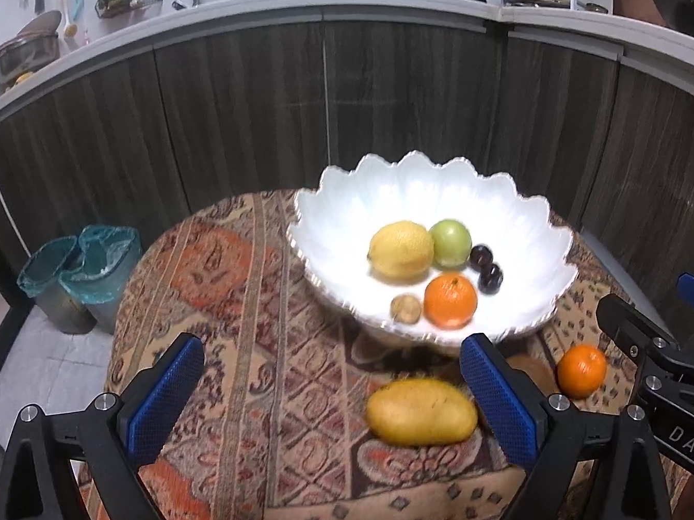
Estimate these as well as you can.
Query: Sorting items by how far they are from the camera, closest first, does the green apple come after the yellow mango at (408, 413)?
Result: yes
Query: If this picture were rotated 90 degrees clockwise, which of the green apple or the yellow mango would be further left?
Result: the yellow mango
